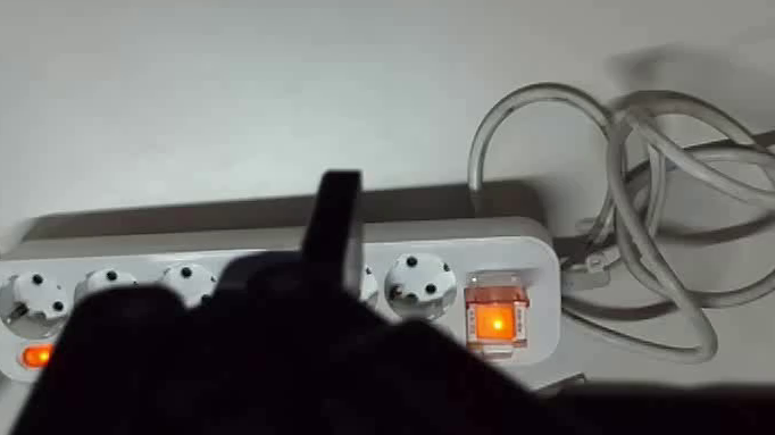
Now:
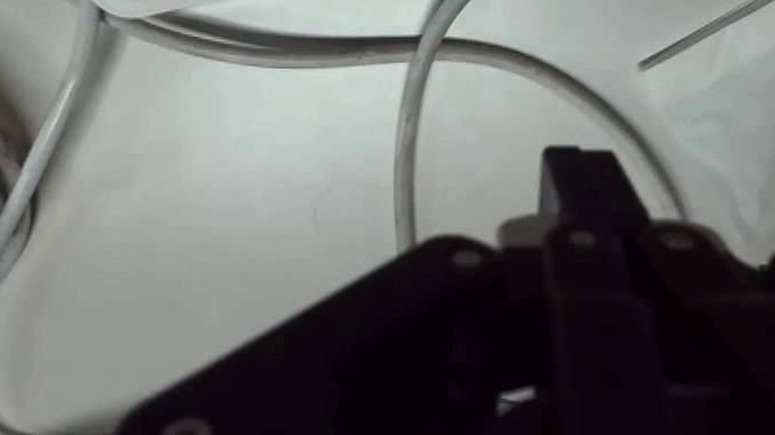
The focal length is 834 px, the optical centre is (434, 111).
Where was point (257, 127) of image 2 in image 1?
out of view
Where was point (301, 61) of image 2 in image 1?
hidden
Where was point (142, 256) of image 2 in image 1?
out of view
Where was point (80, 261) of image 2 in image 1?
out of view
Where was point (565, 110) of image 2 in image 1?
out of view
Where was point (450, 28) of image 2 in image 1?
hidden
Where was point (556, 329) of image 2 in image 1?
on the gripper
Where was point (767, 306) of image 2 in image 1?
on the gripper
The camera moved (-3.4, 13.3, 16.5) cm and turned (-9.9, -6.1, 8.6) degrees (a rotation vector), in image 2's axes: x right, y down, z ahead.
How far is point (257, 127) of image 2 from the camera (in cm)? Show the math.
Same point in image 1: out of view, so can't triangulate
Depth ≈ 39.0 cm
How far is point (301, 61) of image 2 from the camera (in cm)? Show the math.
Same point in image 1: hidden, so can't triangulate
Depth ≈ 37.0 cm
